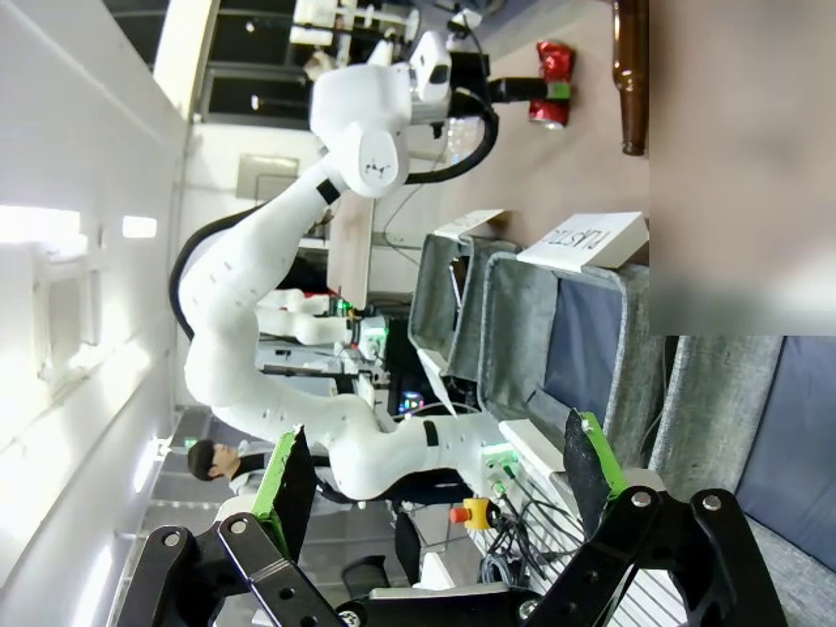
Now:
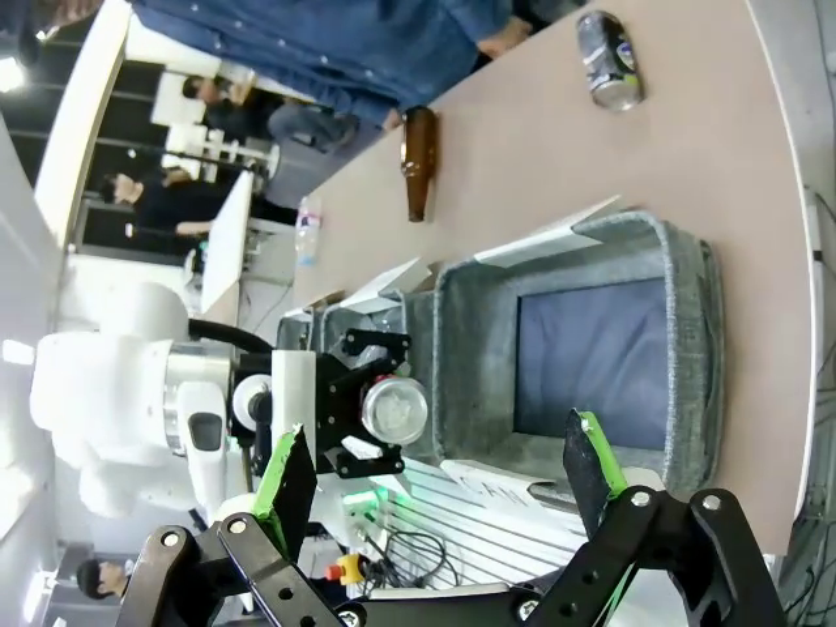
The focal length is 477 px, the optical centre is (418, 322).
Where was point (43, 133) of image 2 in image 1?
[161, 11]
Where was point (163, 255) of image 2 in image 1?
[293, 120]
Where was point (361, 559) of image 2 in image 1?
[490, 507]
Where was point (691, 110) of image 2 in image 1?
out of view
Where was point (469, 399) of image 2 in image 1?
[691, 455]
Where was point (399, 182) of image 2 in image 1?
[599, 87]
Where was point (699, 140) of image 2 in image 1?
out of view
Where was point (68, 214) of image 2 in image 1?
[192, 85]
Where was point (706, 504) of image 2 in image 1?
on the gripper
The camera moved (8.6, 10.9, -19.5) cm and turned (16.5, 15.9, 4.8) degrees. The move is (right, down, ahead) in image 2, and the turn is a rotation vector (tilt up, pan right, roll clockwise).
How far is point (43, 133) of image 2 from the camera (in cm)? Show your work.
Same point in image 1: (161, 11)
Lens distortion: too large to triangulate
Estimated depth ≈ 385.6 cm
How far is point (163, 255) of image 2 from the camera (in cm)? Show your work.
Same point in image 1: (293, 120)
Lens distortion: too large to triangulate
Estimated depth ≈ 535.3 cm
